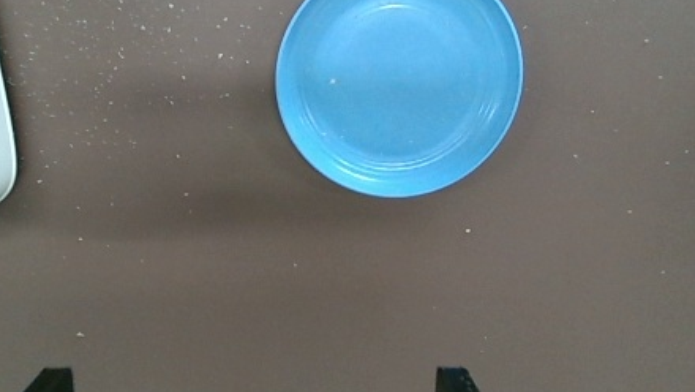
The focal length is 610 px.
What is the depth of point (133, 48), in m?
0.510
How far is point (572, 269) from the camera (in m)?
0.566
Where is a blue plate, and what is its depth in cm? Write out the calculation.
Pixel: (401, 54)
Edge pixels: (277, 75), (522, 75)
Size in the image = 522 − 277 = 245 px
Actual size ≈ 19.7 cm
Depth = focal length × actual size / size in the image = 610 × 19.7 / 245 = 49.0 cm
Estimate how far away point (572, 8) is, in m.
0.498
